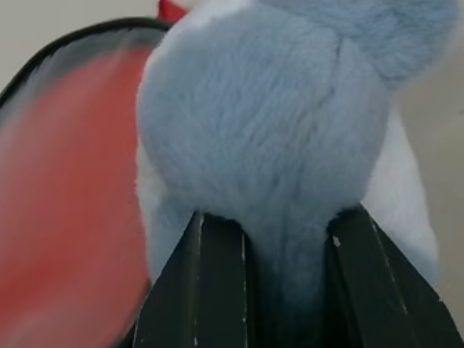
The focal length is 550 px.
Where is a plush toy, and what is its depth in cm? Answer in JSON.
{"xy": [281, 120], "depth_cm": 7.7}
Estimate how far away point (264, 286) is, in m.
0.07
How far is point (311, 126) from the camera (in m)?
0.08
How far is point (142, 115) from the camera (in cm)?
8.5
